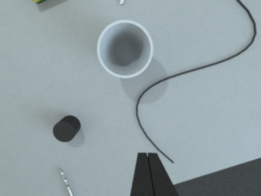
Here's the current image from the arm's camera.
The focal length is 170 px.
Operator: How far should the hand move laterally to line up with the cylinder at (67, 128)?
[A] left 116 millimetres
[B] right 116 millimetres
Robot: [A] left 116 millimetres
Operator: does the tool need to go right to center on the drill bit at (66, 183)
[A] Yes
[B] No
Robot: [B] No
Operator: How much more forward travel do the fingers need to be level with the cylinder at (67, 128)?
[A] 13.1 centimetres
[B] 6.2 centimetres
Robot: [A] 13.1 centimetres
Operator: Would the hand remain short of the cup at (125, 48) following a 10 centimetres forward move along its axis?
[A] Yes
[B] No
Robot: [A] Yes
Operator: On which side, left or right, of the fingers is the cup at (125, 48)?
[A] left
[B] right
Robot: [A] left
